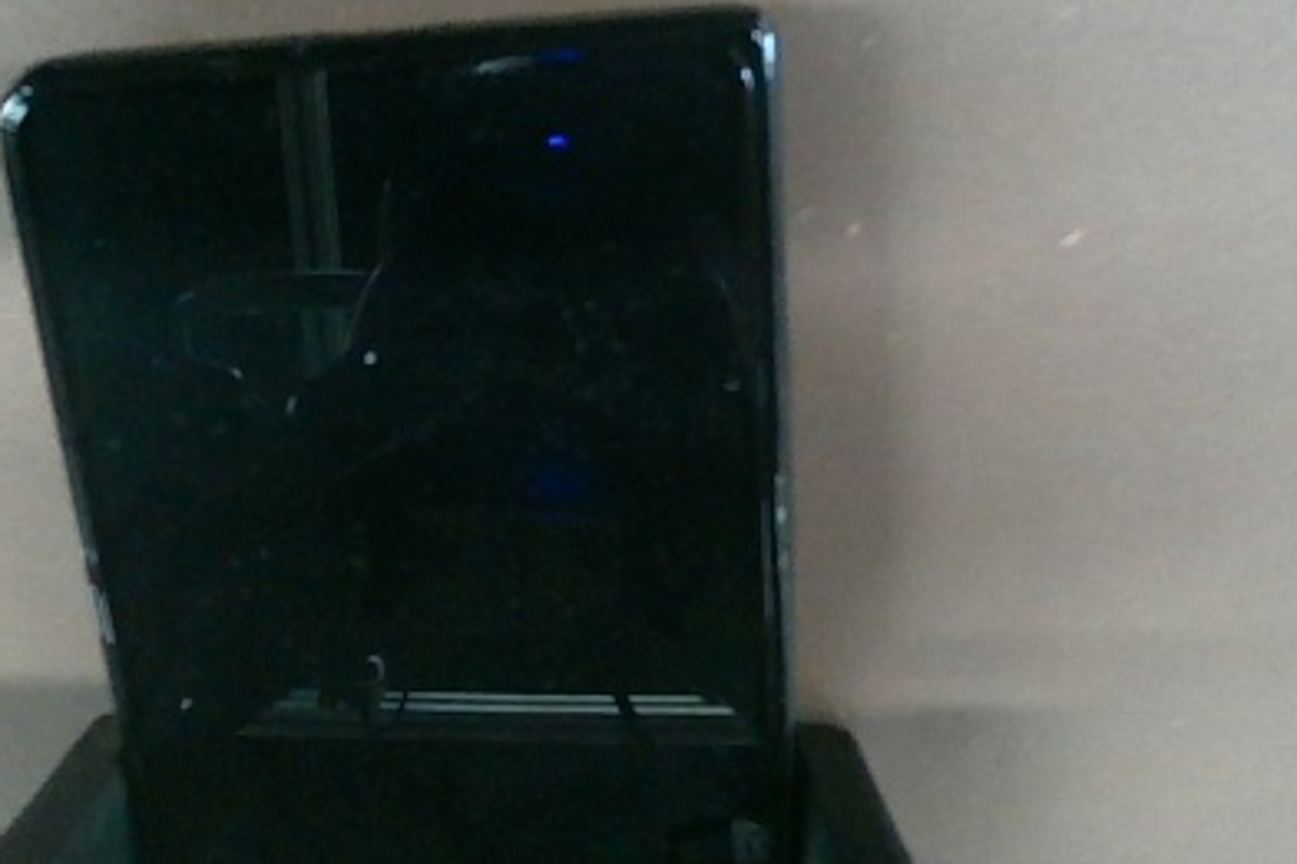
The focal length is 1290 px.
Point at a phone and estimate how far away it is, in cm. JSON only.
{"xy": [411, 309], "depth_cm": 12.0}
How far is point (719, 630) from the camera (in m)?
0.13
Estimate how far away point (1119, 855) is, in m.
0.15
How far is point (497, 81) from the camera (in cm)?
11.3
